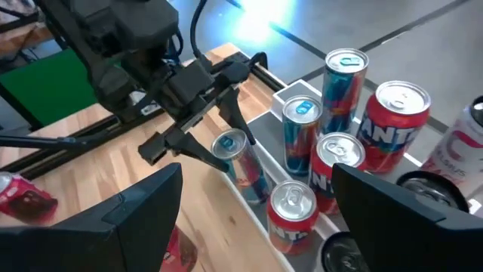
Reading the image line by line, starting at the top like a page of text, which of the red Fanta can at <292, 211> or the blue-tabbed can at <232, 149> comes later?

the red Fanta can

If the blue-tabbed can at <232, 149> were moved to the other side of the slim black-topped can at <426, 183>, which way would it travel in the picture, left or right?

right

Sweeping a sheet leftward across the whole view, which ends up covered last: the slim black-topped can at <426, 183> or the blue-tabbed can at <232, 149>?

the blue-tabbed can

